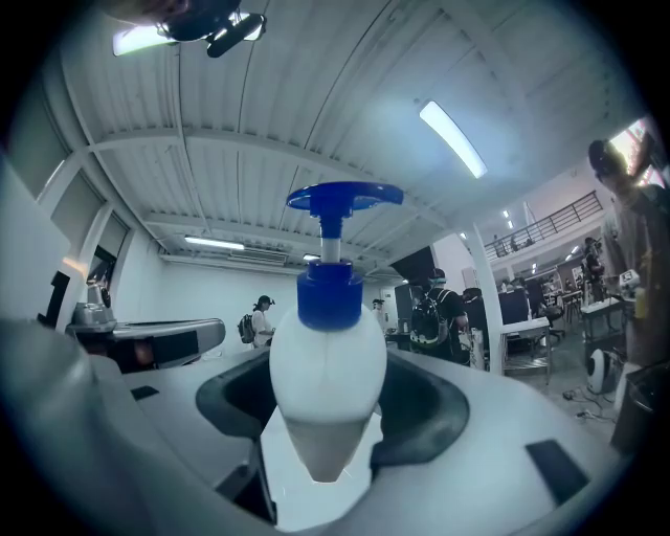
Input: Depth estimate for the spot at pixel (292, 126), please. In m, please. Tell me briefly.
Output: From the lens, the spot at pixel (292, 126) is about 1.202 meters away.
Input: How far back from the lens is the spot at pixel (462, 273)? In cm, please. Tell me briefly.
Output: The z-distance from the camera to the spot at pixel (462, 273) is 345.0 centimeters.
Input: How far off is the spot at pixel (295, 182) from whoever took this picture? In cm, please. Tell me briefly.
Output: The range from the camera to the spot at pixel (295, 182) is 190.4 centimeters.
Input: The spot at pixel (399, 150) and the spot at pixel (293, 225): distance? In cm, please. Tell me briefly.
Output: Between the spot at pixel (399, 150) and the spot at pixel (293, 225), the distance is 207.2 centimeters.
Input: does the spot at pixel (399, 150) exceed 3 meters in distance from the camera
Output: No
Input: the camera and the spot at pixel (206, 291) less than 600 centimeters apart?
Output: Yes
